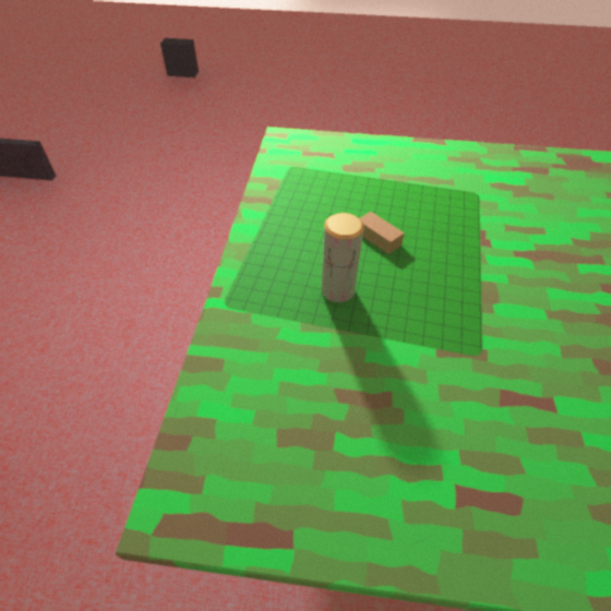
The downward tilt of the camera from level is 49 deg.
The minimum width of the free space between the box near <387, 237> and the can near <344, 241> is 9.7 cm.
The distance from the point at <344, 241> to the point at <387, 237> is 18.0 cm.
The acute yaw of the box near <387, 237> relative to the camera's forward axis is 42 deg.
